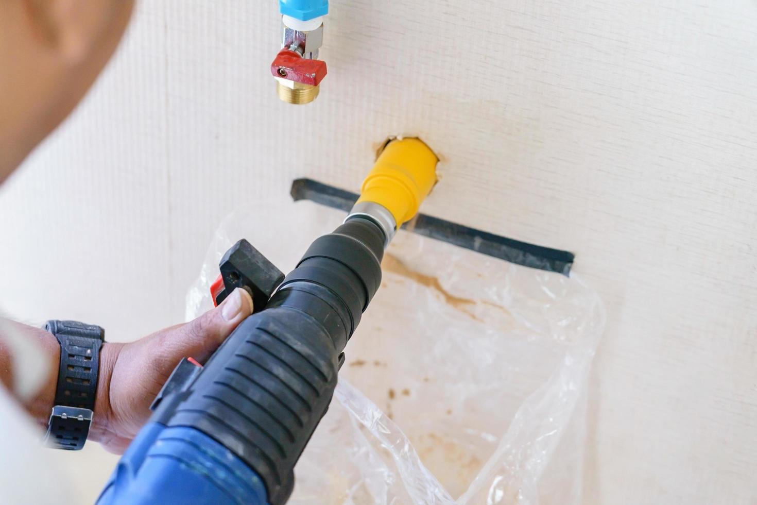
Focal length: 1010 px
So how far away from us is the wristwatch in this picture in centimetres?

The wristwatch sits about 59.9 cm away.

